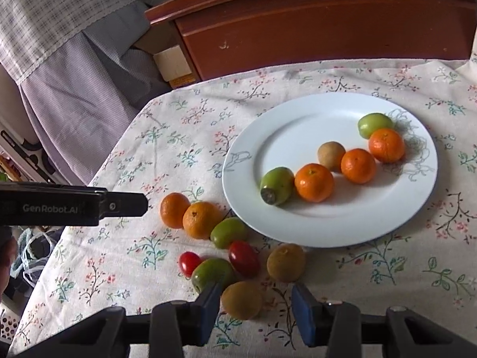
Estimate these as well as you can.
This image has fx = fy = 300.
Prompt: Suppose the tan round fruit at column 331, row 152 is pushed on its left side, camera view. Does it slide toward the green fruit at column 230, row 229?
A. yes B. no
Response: B

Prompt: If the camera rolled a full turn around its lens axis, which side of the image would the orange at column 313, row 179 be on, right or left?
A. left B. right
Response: B

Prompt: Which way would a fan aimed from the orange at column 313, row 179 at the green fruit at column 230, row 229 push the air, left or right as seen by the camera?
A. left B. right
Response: A

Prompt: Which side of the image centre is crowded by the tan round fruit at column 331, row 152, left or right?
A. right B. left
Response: A

